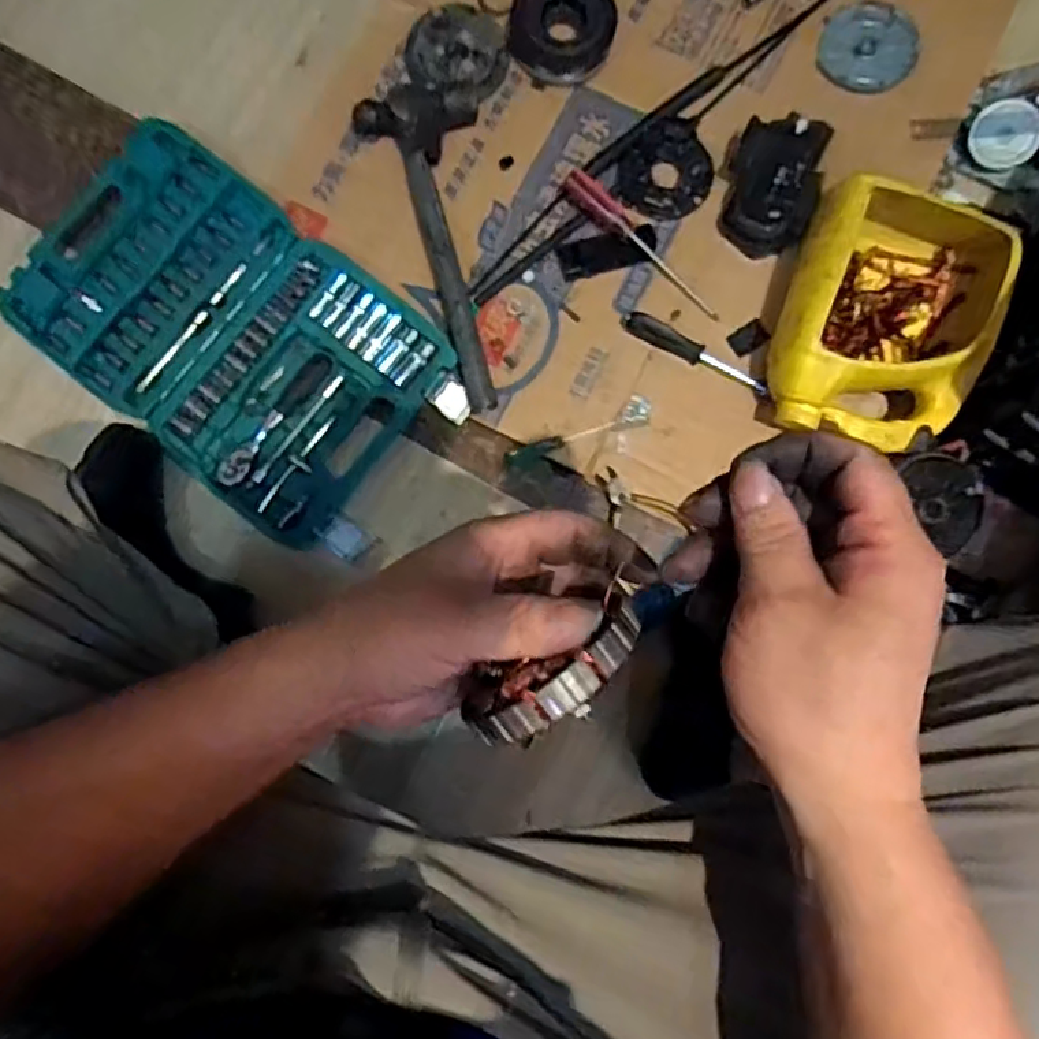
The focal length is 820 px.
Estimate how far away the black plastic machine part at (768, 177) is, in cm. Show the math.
Edges: (789, 114), (756, 259)
True size across the line of sight ≈ 14.5 cm
Apparent size = √((789 - 756)² + (259 - 114)²) = 149 px
Depth = focal length × true size / apparent size = 820 × 14.5 / 149 = 79.8 cm
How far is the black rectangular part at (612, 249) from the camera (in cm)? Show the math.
Edges: (558, 265), (657, 238)
True size across the line of sight ≈ 10.2 cm
Apparent size = √((657 - 558)² + (265 - 238)²) = 103 px
Depth = focal length × true size / apparent size = 820 × 10.2 / 103 = 81.2 cm
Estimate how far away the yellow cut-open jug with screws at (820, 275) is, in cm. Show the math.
Edges: (931, 193), (848, 436)
True size across the line of sight ≈ 23.2 cm
Apparent size = √((931 - 848)² + (436 - 193)²) = 257 px
Depth = focal length × true size / apparent size = 820 × 23.2 / 257 = 74.0 cm
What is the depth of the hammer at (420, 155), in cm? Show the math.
Edges: (366, 98), (495, 408)
True size across the line of sight ≈ 32.7 cm
Apparent size = √((495 - 366)² + (408 - 98)²) = 336 px
Depth = focal length × true size / apparent size = 820 × 32.7 / 336 = 79.8 cm
